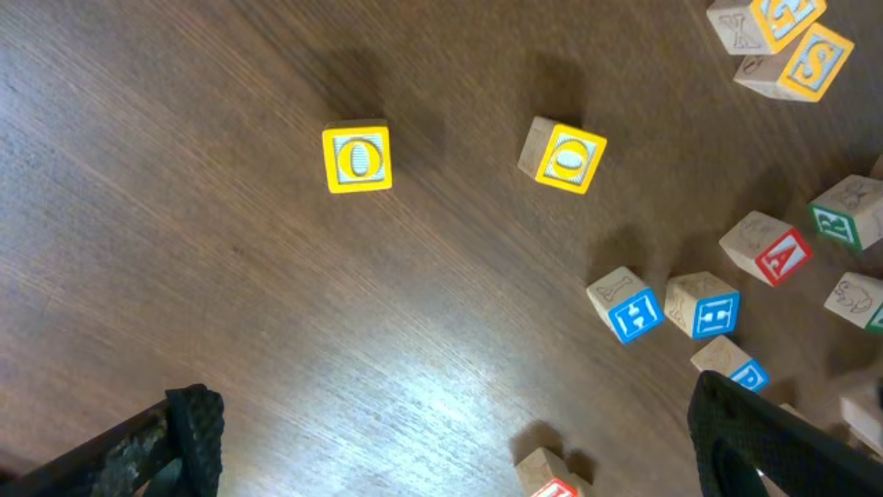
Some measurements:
where's the yellow-faced wooden block at (792, 75) from the tool tip, lateral vertical and depth
Answer in inches. Roughly is fine.

7 to the right; 2 up; 7 forward

What is the projected distance from the fingertips to the pale square-edged wooden cube at (765, 246) along the approach direction? Answer in inches. Roughly is fine. Digits only.

7

left or right of the gripper, the pale square-edged wooden cube at (765, 246)?

right

